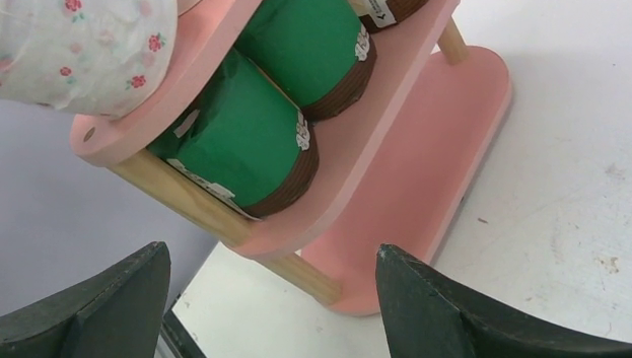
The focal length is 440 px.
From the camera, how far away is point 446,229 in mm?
522

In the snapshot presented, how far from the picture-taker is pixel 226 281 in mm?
694

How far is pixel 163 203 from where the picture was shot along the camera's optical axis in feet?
1.168

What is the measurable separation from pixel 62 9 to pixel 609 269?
1.524 feet

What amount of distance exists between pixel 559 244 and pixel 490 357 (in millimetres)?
428

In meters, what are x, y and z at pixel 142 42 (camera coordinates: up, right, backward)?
(0.080, -0.101, -0.251)

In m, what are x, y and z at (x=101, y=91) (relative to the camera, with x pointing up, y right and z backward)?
(0.051, -0.126, -0.251)

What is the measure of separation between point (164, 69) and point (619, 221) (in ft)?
1.376

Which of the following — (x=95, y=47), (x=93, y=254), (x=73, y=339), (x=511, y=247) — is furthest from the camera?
(x=93, y=254)

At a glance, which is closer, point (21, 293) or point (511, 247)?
point (511, 247)

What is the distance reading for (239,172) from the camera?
14.03 inches

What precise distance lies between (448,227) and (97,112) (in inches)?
15.66

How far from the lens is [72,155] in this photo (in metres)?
0.615

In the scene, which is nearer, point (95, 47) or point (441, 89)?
point (95, 47)

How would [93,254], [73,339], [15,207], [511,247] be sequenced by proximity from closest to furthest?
[73,339]
[511,247]
[15,207]
[93,254]

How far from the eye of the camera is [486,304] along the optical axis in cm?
9.4

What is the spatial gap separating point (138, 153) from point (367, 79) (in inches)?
8.70

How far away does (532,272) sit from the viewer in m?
0.443

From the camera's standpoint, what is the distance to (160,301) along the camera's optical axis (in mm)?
133

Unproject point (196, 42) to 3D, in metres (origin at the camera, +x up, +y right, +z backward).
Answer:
(0.088, -0.078, -0.283)

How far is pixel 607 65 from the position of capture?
0.520m

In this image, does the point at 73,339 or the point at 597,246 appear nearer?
the point at 73,339

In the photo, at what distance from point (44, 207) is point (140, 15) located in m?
0.484
